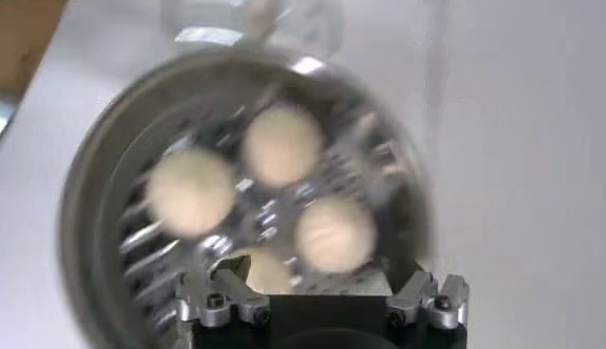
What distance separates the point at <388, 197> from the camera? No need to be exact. 33 cm
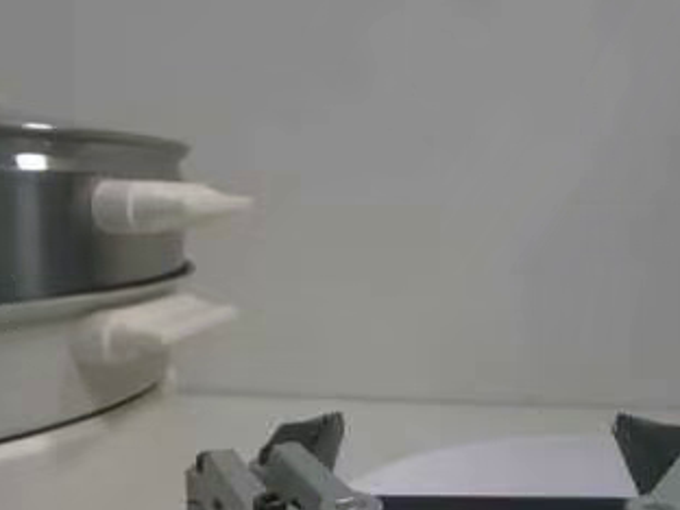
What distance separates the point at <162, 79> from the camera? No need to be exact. 69 cm
